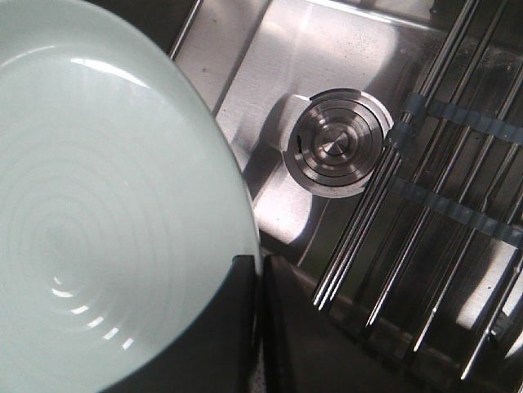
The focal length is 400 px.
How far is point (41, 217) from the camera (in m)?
0.152
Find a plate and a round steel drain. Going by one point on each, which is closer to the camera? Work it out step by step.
Plate: pixel (126, 214), depth ≈ 14.3 cm
Round steel drain: pixel (335, 146), depth ≈ 50.0 cm
Compare the depths: 14.3 < 50.0
Closer to the camera: plate
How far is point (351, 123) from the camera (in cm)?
49.8
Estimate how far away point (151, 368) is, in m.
0.064
